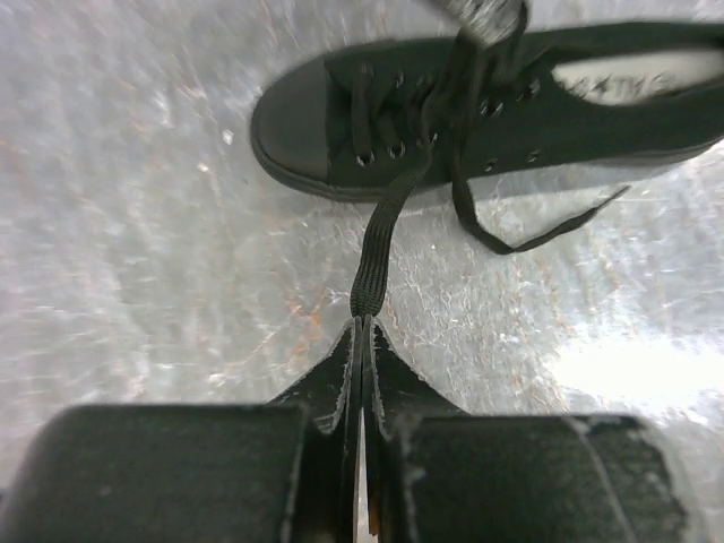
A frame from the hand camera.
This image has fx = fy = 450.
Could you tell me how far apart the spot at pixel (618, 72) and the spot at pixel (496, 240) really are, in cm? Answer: About 10.2 centimetres, straight-line.
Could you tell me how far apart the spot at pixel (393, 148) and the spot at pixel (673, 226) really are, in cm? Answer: About 15.4 centimetres, straight-line.
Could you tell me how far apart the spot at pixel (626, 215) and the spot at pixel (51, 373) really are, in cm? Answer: About 40.9 centimetres, straight-line.
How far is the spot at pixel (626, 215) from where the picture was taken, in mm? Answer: 238 millimetres or so.
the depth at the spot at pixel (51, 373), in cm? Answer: Estimated at 33.5 centimetres.
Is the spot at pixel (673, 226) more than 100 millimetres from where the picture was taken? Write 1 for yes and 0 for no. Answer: 1
